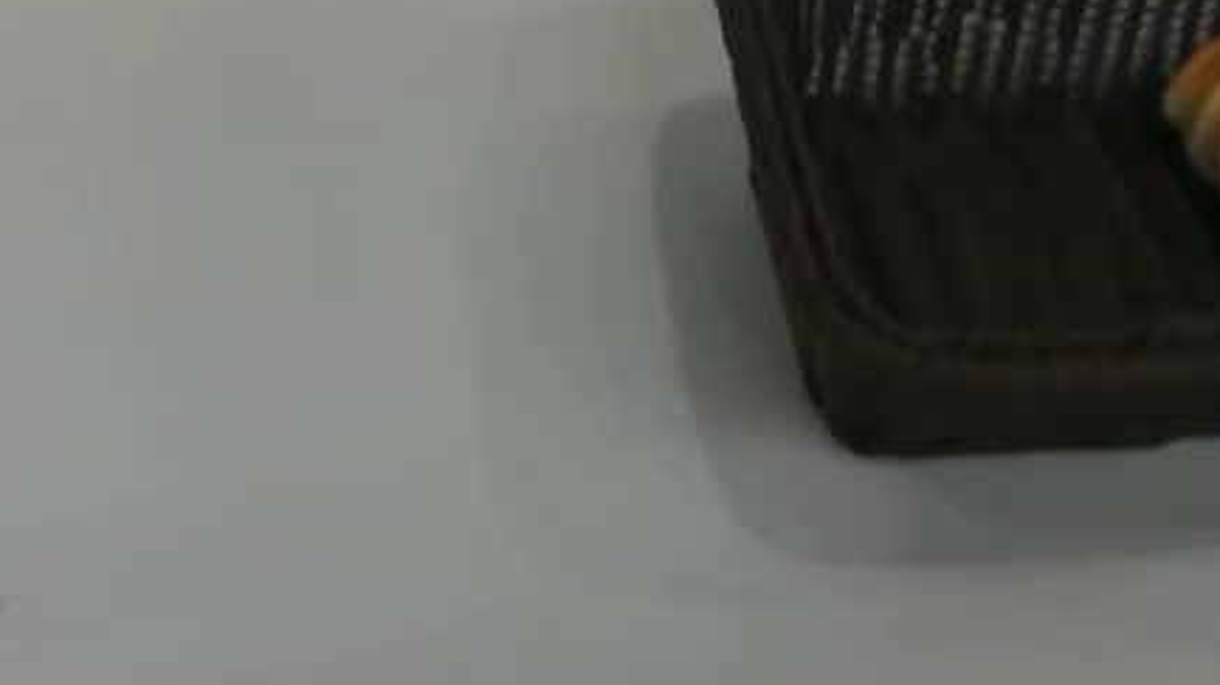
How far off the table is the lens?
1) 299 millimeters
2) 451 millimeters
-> 2)
